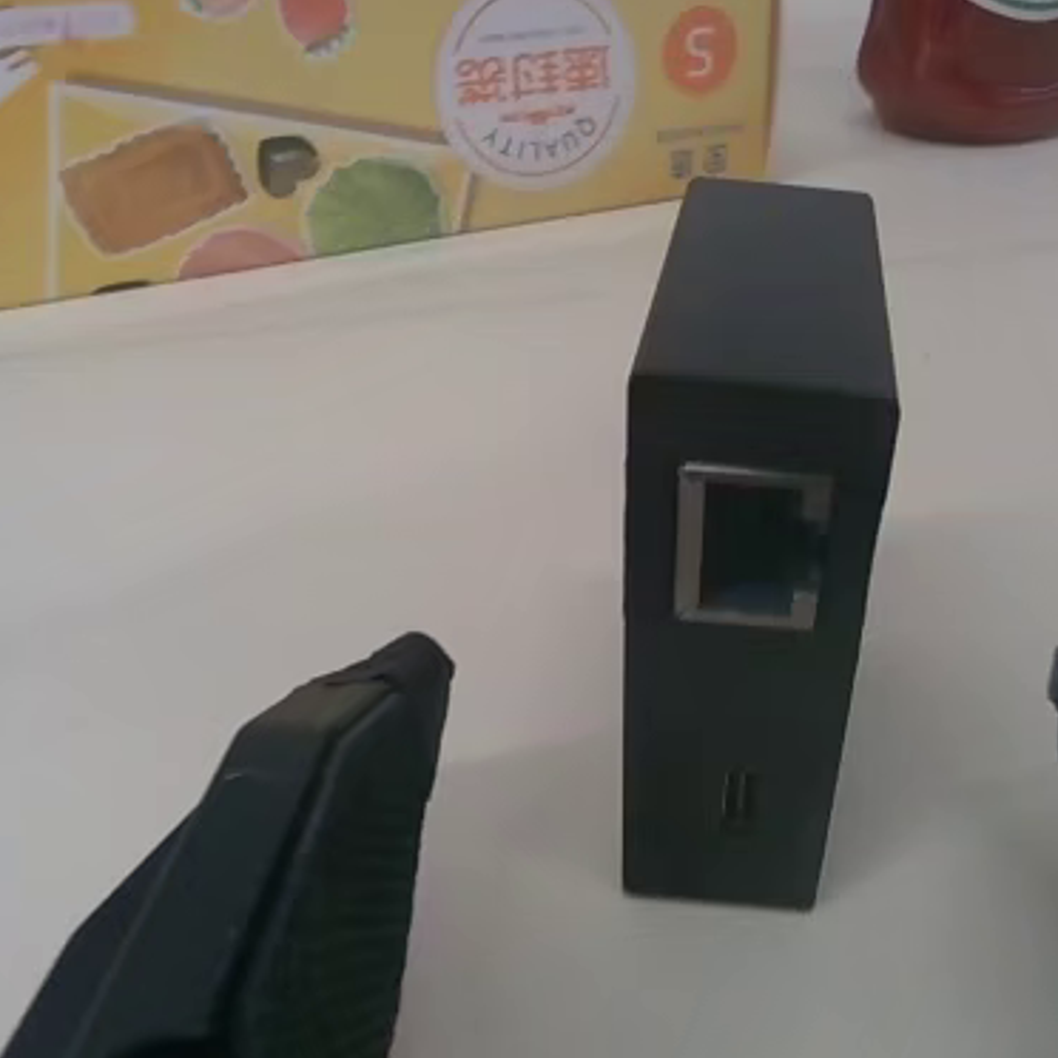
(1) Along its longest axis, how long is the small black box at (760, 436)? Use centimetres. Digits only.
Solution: 7.3
